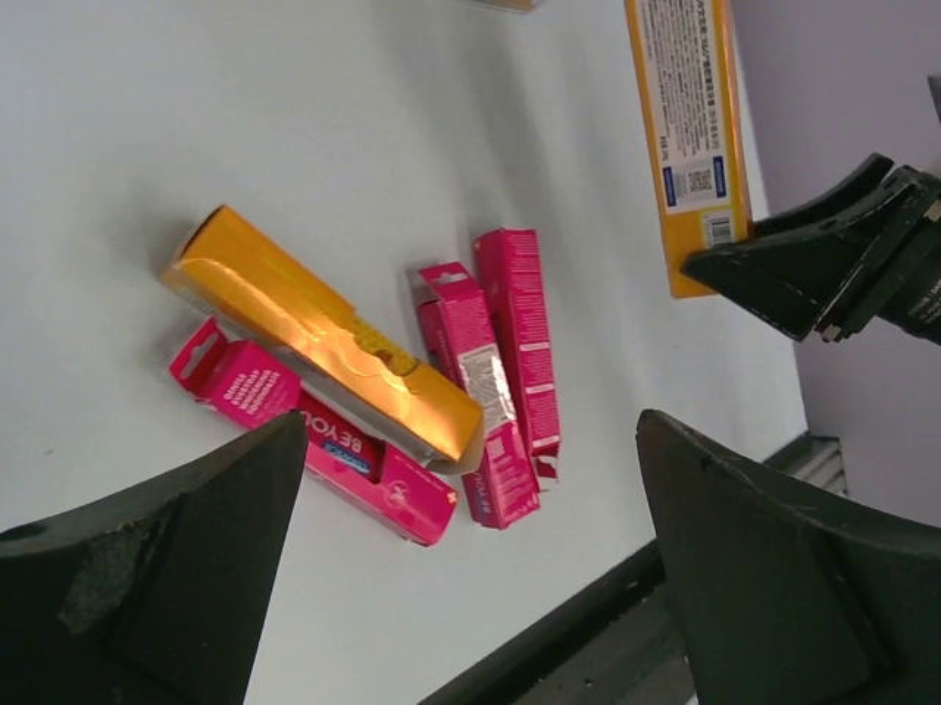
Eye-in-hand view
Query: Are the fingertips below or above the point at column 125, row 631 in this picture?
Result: above
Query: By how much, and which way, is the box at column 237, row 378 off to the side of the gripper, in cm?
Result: 11.5 to the left
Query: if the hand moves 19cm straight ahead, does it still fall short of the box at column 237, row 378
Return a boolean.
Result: false
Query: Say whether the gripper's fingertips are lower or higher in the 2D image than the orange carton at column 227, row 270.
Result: lower
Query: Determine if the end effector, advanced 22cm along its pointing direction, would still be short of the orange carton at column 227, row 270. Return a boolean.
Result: false
